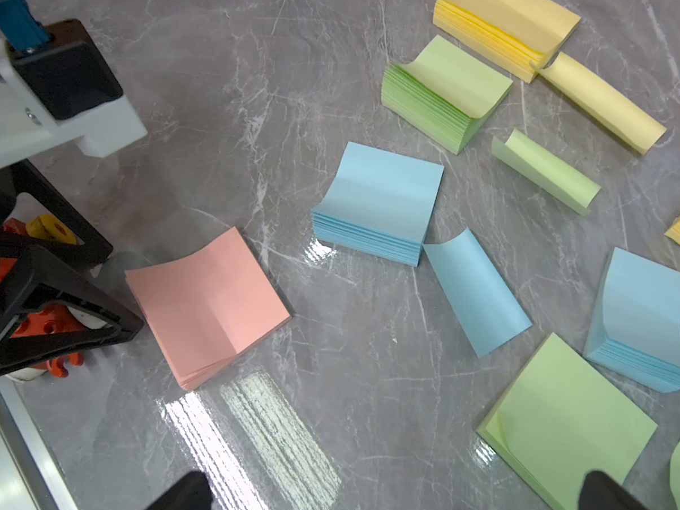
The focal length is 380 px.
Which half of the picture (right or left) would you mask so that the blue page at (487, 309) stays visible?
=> left
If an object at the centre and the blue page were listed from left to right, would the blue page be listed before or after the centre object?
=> after
